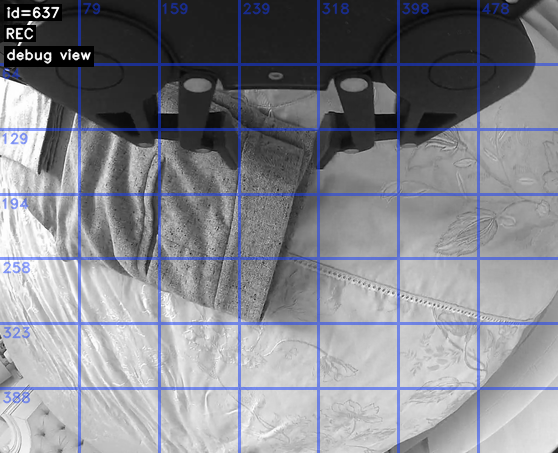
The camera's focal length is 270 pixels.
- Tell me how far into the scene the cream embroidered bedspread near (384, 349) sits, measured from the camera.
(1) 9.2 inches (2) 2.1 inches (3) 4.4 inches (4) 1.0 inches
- (1)
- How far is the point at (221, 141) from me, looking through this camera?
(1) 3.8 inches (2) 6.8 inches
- (1)
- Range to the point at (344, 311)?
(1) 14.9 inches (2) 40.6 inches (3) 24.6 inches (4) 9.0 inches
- (4)
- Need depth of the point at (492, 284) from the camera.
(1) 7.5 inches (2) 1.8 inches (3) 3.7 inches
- (1)
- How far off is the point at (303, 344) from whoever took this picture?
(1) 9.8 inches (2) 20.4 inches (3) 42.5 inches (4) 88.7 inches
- (1)
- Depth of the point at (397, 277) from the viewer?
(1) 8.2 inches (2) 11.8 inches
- (1)
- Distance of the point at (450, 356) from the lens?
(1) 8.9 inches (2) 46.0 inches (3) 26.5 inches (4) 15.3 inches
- (1)
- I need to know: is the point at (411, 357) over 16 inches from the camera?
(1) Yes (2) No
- (2)
